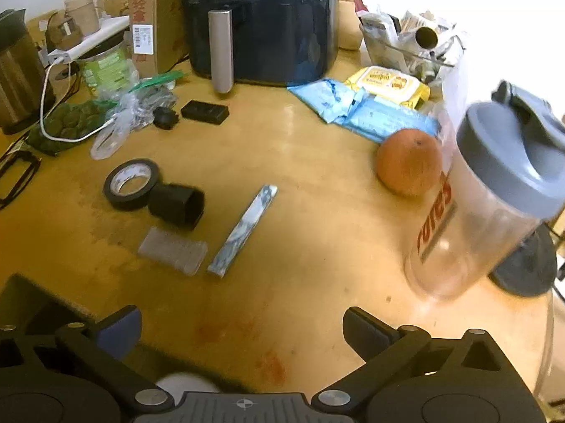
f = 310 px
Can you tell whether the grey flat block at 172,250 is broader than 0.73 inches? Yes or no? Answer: Yes.
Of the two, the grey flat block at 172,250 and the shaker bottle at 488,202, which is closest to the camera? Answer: The shaker bottle is closer.
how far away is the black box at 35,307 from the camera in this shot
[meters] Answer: Roughly 0.246 meters.
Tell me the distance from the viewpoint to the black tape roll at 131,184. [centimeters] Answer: Approximately 37.6 centimeters.
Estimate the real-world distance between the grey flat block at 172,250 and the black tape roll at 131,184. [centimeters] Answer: Approximately 12.9 centimeters.
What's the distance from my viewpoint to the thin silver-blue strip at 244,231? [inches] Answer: It's about 12.1 inches away.
